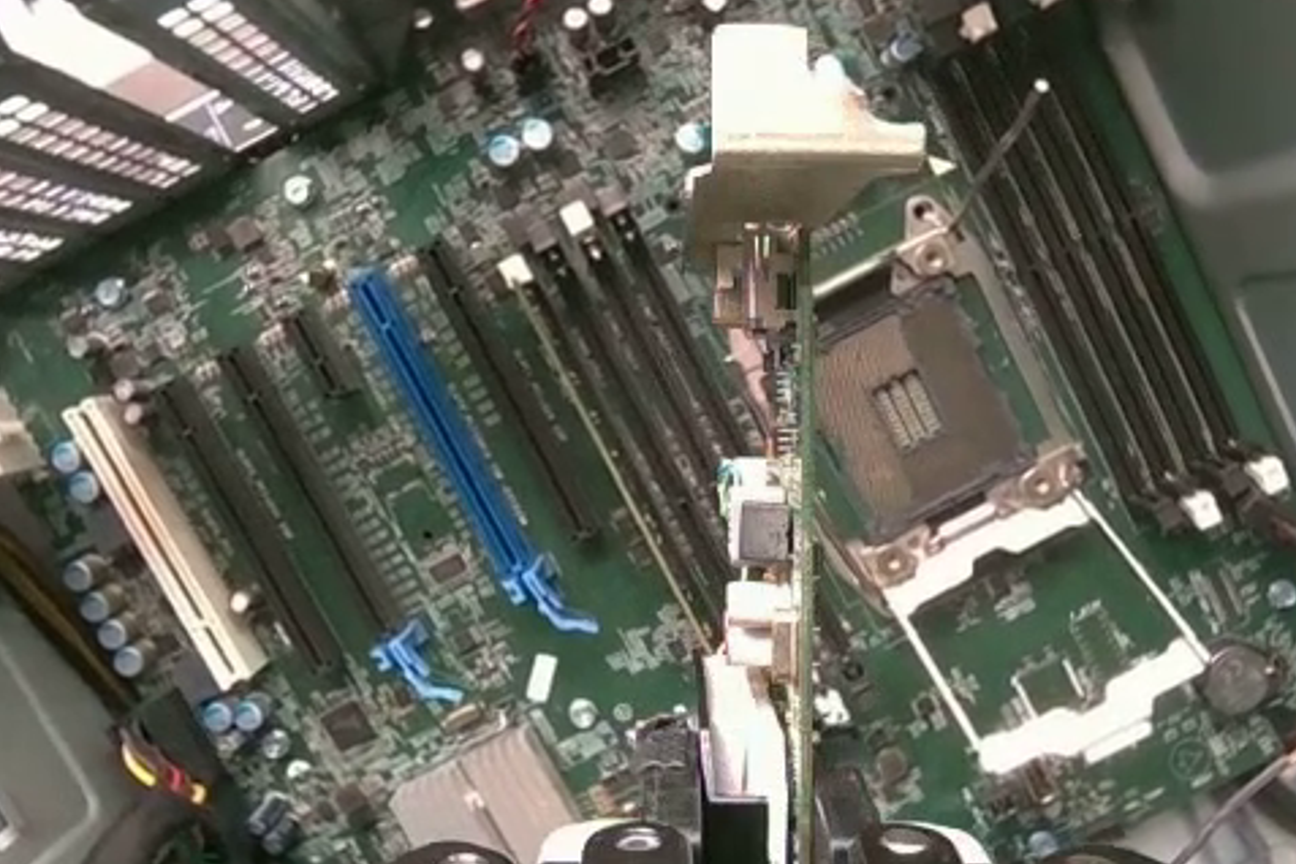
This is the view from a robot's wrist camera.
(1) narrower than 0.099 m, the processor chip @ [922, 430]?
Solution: Yes.
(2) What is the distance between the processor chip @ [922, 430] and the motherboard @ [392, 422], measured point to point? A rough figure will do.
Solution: 0.15 m.
